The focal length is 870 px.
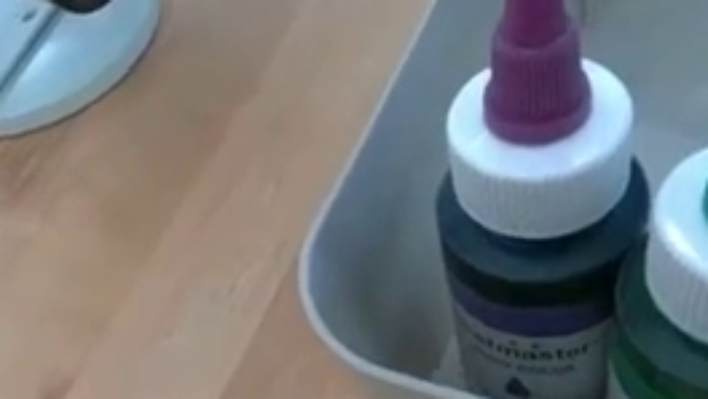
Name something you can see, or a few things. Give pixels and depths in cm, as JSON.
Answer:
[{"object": "purple-tipped bottle", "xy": [535, 188], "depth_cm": 13.1}]

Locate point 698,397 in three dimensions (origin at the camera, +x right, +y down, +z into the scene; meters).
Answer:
(0.048, 0.028, 0.127)

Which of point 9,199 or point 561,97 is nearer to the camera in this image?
point 561,97

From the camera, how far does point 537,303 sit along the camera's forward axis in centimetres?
14.3

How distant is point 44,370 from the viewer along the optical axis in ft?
0.82

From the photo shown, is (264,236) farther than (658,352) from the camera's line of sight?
Yes

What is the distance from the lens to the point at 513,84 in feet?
0.42

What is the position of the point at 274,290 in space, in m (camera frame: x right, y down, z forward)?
(-0.024, 0.027, 0.253)

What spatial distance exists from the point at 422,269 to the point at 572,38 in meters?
0.08

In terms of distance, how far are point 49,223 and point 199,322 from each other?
0.08m

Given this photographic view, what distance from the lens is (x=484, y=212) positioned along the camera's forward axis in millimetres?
138

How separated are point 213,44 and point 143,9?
34mm

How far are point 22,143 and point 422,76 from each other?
0.19m

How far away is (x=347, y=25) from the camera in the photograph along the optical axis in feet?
1.06

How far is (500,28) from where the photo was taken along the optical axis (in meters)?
0.13

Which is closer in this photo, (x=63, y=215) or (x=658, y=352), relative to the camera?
(x=658, y=352)

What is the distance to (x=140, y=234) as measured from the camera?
27.8 cm

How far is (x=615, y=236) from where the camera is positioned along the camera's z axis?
0.464 ft
